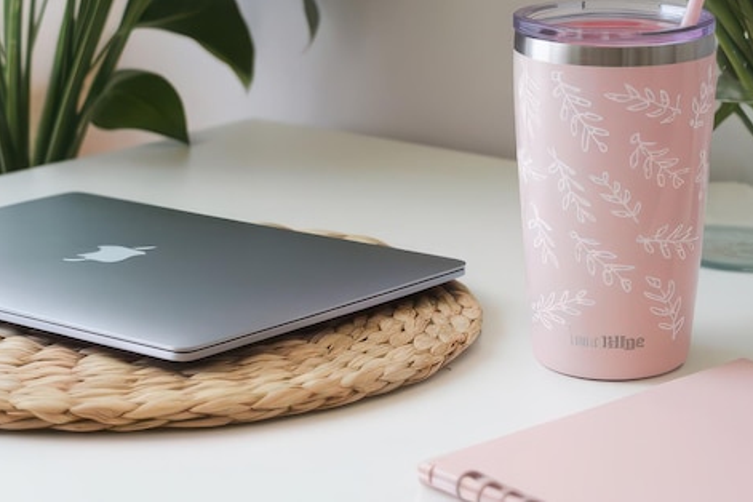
Q: Could you tell me whether the pink tumbler at <613, 181> would fit into a gap 4 cm wide?
A: no
Q: What is the direct line distance between the pink tumbler at <613, 181> and the tumbler lid at <611, 32>, in centimetres? Leave out the unit.
A: 6.5
Q: What's your best estimate of how long the pink tumbler at <613, 181> is, in centimetres? Leave out the unit.
A: 16.7
